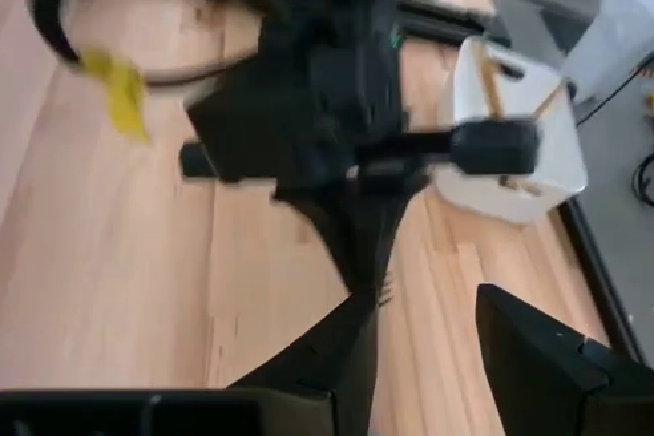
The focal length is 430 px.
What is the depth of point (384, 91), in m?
0.192
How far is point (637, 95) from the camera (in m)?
2.589
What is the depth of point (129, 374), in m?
0.284
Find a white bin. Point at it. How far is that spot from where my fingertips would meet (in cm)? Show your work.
Where the fingertips would meet: at (435, 299), depth ≈ 10.9 cm
White bin: at (649, 11), depth ≈ 177.8 cm
Forward = object depth − fingertip depth = 177.8 − 10.9 = 166.9 cm
Right of the fingertips ≈ 105.6 cm
Down from the fingertips ≈ -91.3 cm
Distance = √(forward² + right² + down²) = √(166.9² + 105.6² + (-91.3)²) = 217.6 cm
